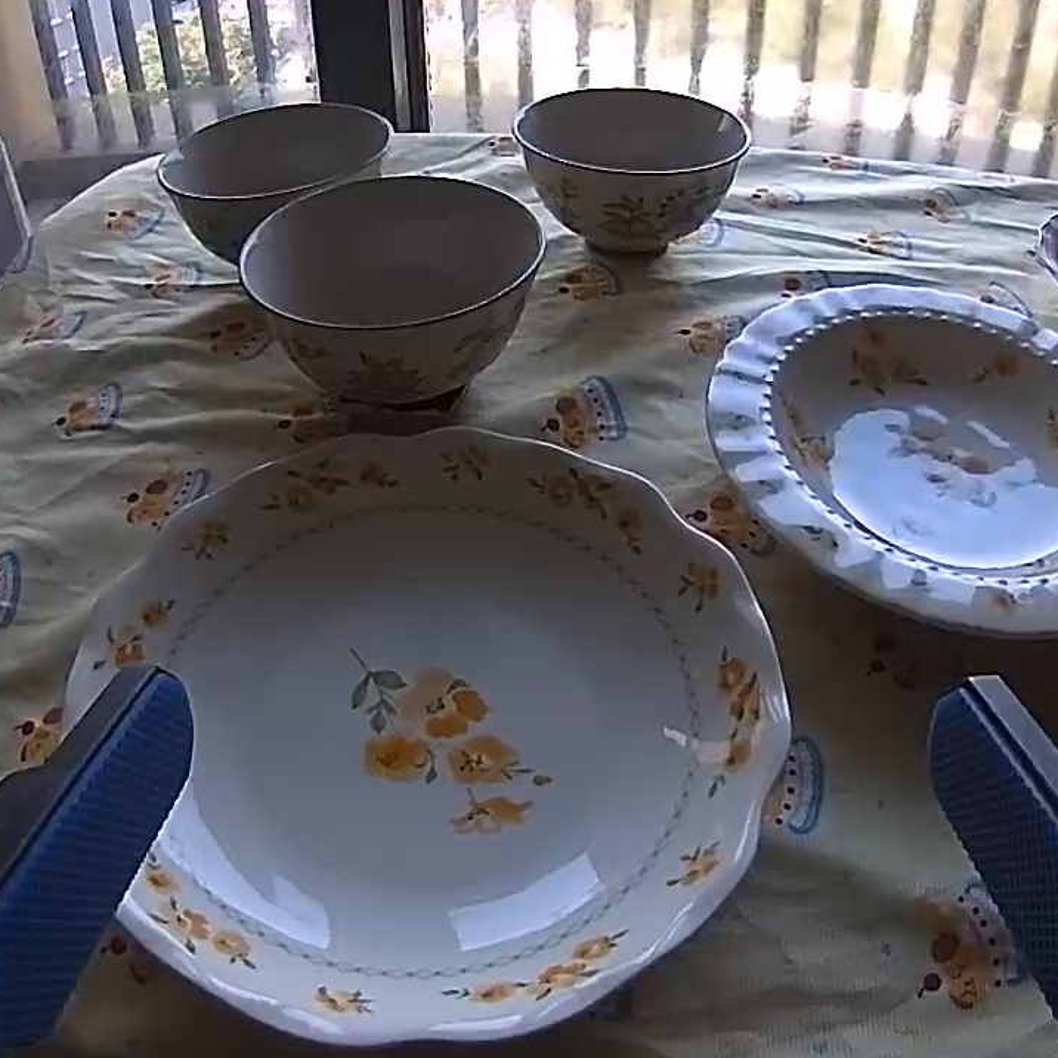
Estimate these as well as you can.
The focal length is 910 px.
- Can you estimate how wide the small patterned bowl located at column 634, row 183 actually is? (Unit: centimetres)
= 10.1
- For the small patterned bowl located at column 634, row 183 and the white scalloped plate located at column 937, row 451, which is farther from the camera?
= small patterned bowl
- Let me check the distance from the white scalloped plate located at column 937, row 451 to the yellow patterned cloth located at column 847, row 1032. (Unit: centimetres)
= 23.7
